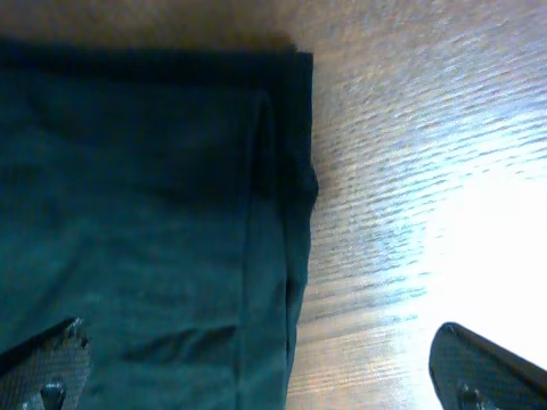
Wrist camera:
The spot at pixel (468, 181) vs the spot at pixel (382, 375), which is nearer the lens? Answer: spot at pixel (468, 181)
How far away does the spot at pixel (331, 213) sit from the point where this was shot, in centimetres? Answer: 13.4
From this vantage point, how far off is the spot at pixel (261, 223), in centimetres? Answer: 13.5
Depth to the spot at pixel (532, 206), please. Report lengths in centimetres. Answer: 12.8
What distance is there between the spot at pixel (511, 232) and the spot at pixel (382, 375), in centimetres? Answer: 7.9
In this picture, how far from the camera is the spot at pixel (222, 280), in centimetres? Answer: 14.4
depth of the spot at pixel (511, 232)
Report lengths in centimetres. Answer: 13.2
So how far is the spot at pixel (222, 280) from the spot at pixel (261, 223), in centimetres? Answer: 2.9
